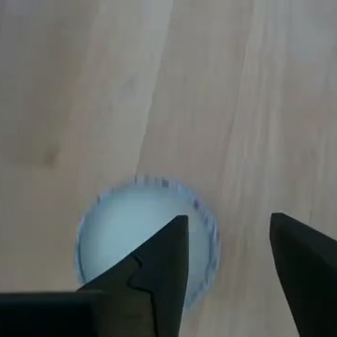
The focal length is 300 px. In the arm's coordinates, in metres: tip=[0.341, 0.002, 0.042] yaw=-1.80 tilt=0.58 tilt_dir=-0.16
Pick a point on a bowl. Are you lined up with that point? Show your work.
Bowl: at (122, 233)
Spot straight below the gripper: (223, 229)
Offset right in the picture ~ -0.043 m
Offset up in the picture ~ -0.003 m
Picture right, in the arm's axes = (cos(yaw), sin(yaw)) = (cos(-1.80), sin(-1.80)) = (-0.227, -0.974)
Picture up, in the arm's axes = (-sin(yaw), cos(yaw)) = (0.974, -0.227)
Move = offset right * picture right + offset up * picture up = -0.043 * (-0.227, -0.974) + (-0.003) * (0.974, -0.227) = (0.007, 0.043) m
New position = tip + move = (0.341, 0.002) + (0.007, 0.043) = (0.348, 0.045) m
Distance to move = sqrt(0.007**2 + 0.043**2) = 0.044 m
Lined up (within 0.02 m)? 0.044 >= 0.02, so no
